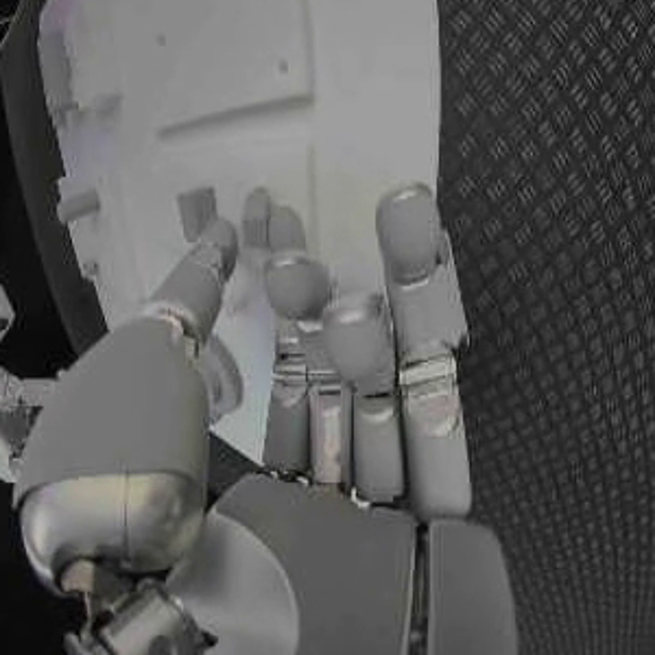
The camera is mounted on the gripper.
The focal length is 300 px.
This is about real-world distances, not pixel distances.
Q: Estimate the distance that separates pixel (173, 249) and pixel (195, 158).
A: approx. 2.5 in
Q: What depth would a depth sensor at the camera report for pixel (490, 79)?
A: approx. 3.4 in
Q: Who's farther from the camera here, pixel (278, 118) or pixel (260, 363)?
A: pixel (260, 363)
Q: How far does the camera sit from pixel (173, 249)?
A: approx. 7.0 in
